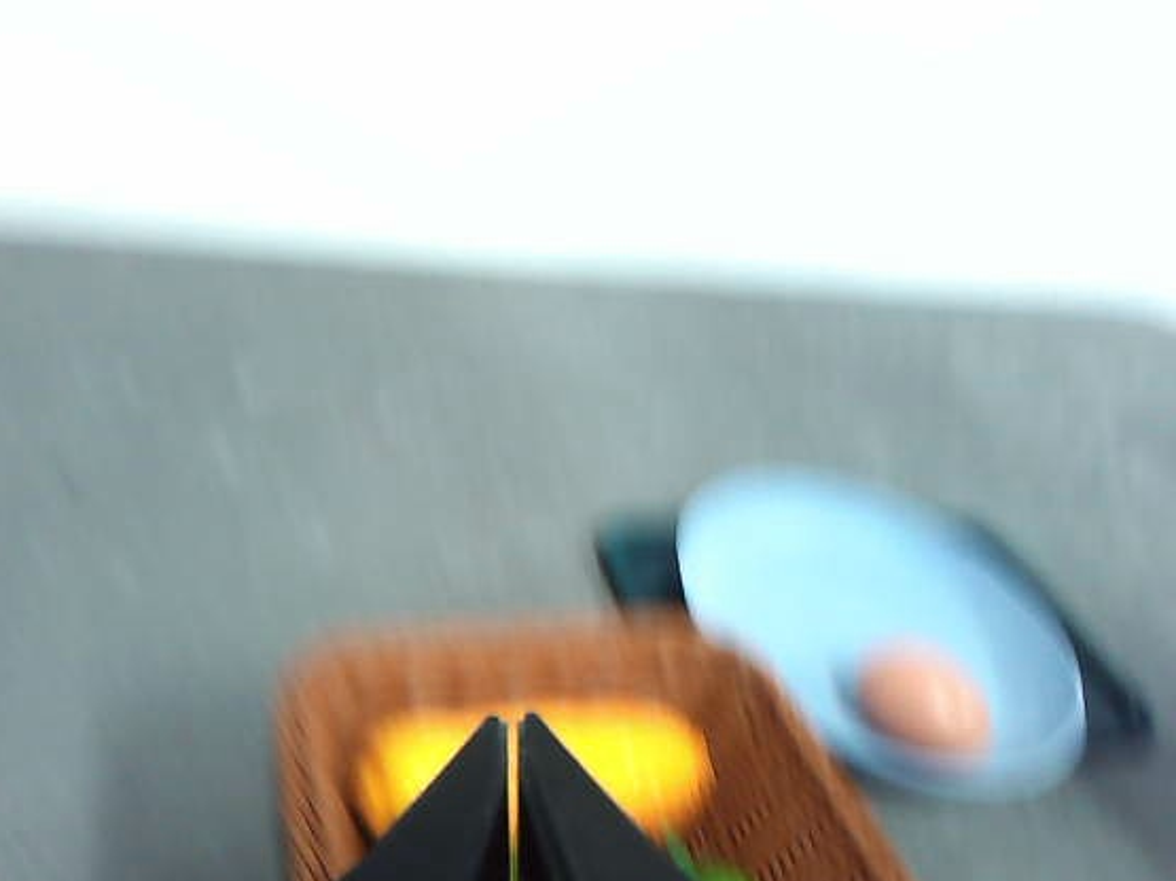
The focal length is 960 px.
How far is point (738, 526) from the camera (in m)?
0.547
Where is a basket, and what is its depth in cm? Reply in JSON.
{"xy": [795, 850], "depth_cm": 35.1}
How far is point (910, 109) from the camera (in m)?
0.839
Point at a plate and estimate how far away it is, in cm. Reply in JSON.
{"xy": [816, 583], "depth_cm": 54.0}
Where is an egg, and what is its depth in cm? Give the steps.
Pixel: (922, 702)
Edge pixels: (908, 750), (943, 657)
Span in pixels = √((943 − 908)² + (750 − 657)²) = 99 px
Actual span ≈ 4.6 cm
Depth = focal length × actual span ÷ span in pixels = 960 × 4.6 ÷ 99 = 44.6 cm
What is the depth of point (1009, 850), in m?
0.430
